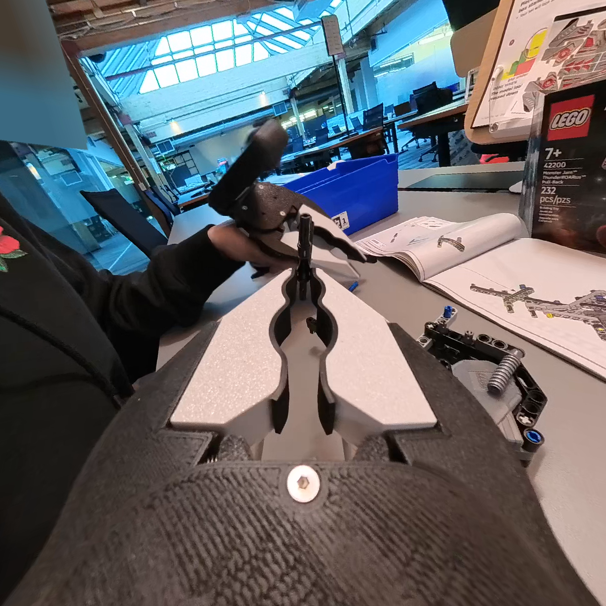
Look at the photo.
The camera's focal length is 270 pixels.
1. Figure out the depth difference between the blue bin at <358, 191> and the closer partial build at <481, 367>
approximately 0.308 m
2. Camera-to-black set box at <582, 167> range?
approximately 0.232 m
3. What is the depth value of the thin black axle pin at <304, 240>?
approximately 0.137 m
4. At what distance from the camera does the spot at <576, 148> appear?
approximately 0.230 m
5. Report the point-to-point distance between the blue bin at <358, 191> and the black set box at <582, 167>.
approximately 0.285 m
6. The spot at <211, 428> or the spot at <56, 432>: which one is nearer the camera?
the spot at <211, 428>
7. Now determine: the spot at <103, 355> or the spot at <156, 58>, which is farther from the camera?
the spot at <156, 58>
